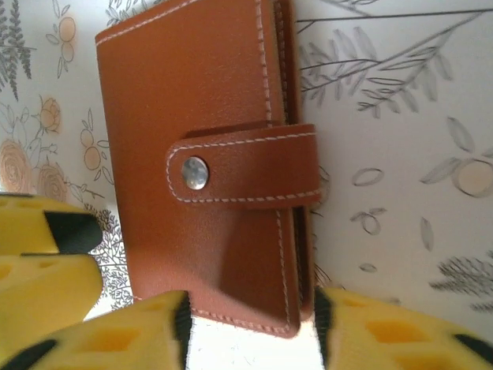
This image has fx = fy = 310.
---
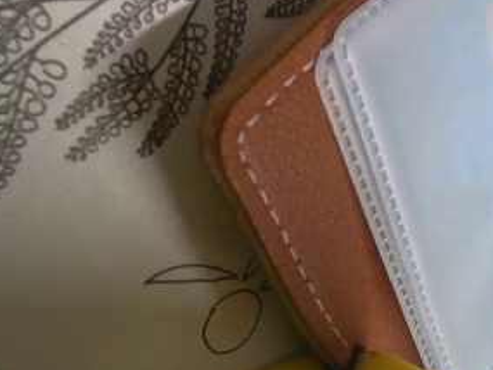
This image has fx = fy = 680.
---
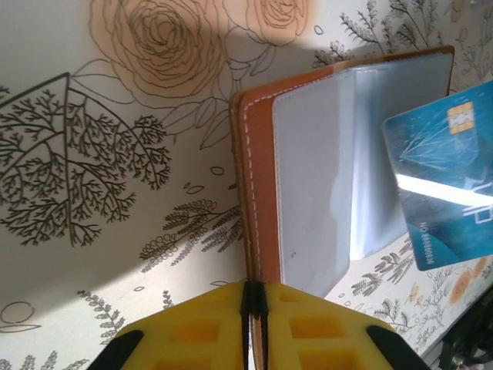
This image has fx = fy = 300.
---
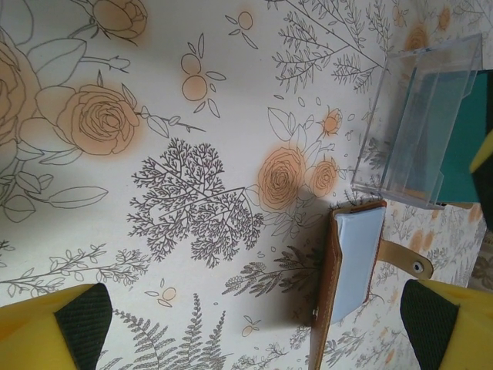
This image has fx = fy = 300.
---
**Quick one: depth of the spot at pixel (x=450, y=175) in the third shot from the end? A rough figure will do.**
9 centimetres

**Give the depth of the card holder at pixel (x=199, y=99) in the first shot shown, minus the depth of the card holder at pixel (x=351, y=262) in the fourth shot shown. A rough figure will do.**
-15 centimetres

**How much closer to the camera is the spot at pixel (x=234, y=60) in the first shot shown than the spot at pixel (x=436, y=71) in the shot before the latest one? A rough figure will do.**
7 centimetres

